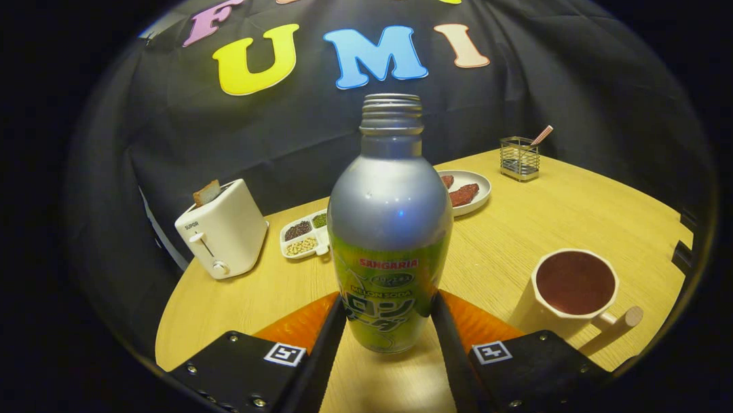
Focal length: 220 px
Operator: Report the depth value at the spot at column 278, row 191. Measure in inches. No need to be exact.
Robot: Depth: 27 inches.
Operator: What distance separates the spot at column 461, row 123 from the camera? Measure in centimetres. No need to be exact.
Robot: That's 75 centimetres.
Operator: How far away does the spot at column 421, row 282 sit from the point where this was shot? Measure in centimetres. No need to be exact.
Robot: About 10 centimetres from the camera.
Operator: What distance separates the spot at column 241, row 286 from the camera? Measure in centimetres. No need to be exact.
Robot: It's roughly 33 centimetres from the lens.
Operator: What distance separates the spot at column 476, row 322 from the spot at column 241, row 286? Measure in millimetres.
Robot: 380 millimetres or so.
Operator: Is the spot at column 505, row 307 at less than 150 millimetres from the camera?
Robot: no
